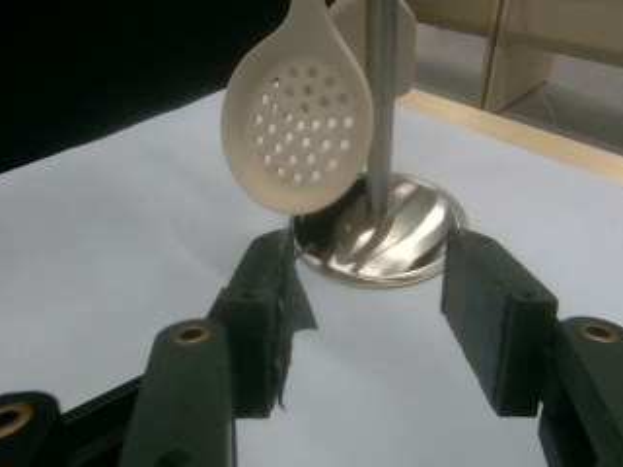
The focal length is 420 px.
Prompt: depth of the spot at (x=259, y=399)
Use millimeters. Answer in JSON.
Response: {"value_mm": 75}

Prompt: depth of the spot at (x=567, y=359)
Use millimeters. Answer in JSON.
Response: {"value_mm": 62}

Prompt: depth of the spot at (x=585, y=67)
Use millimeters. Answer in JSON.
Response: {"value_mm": 2003}

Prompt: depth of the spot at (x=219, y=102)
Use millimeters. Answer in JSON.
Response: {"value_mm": 535}

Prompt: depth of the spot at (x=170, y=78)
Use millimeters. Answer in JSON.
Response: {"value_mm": 748}

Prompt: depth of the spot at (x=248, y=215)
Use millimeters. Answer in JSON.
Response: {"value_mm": 370}

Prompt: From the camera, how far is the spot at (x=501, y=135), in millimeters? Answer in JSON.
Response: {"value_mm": 472}

